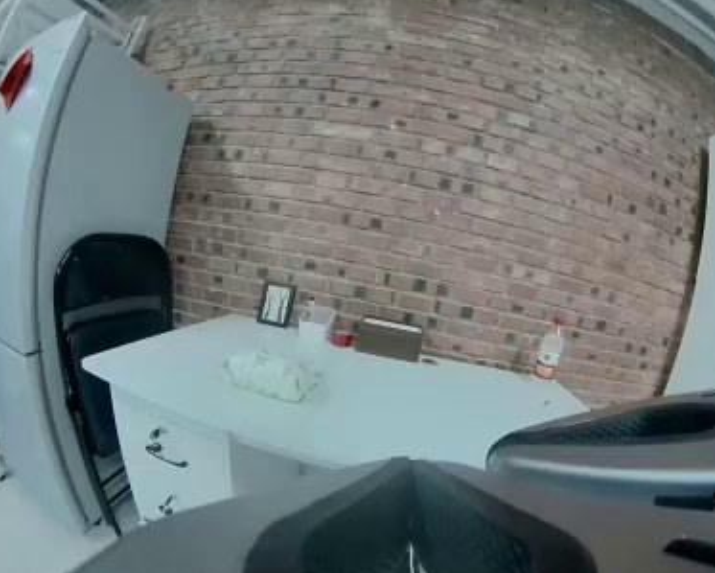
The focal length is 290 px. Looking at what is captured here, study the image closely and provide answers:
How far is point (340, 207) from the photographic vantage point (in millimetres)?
975

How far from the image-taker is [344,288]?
0.991 m

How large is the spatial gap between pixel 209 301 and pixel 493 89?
129.2cm

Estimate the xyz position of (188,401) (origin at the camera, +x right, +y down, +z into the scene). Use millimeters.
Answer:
(-301, 192, 460)

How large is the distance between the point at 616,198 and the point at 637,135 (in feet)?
1.053

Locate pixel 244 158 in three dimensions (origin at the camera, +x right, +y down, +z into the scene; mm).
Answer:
(-418, -468, 1019)

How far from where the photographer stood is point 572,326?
866 mm

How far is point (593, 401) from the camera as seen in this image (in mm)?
861

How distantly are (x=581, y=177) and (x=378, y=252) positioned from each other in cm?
79.0

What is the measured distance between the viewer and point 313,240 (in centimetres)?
99.6

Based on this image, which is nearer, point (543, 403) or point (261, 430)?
point (261, 430)

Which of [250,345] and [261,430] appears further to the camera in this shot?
[250,345]

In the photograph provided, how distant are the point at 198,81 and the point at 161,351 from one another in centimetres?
109.1

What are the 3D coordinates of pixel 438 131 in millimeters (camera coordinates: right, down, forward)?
(256, -534, 906)

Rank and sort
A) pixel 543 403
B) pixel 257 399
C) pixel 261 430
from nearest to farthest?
pixel 261 430 → pixel 257 399 → pixel 543 403

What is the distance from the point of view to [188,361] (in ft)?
1.976

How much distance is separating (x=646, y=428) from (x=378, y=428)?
45.8cm

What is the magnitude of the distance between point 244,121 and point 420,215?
29.20 inches

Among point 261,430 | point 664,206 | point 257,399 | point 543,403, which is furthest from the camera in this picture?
point 664,206

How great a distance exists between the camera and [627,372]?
32.67 inches

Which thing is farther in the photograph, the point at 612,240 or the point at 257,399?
the point at 612,240

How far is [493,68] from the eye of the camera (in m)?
0.857

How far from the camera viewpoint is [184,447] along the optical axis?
49.7 centimetres
